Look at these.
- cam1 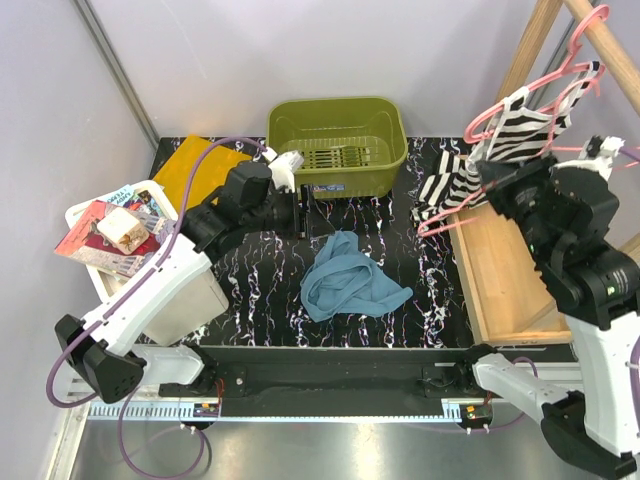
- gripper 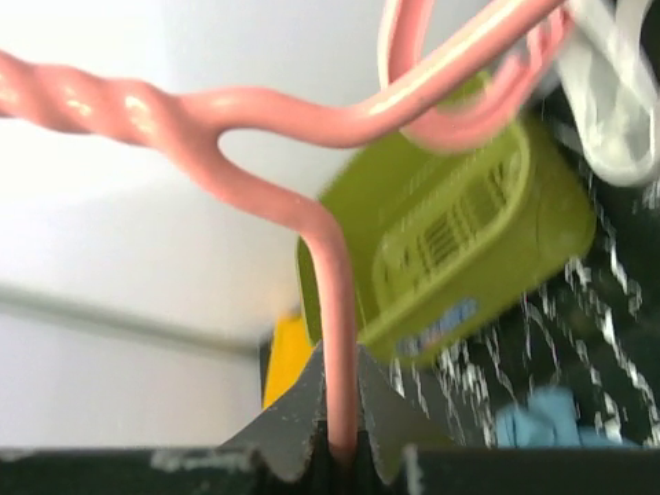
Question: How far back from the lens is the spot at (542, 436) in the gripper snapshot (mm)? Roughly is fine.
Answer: 537 mm

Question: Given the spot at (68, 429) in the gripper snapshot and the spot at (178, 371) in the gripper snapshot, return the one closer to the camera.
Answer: the spot at (68, 429) in the gripper snapshot

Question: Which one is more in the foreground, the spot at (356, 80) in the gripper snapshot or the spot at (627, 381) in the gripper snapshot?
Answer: the spot at (627, 381) in the gripper snapshot

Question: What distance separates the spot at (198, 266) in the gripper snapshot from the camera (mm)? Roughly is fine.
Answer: 954 mm

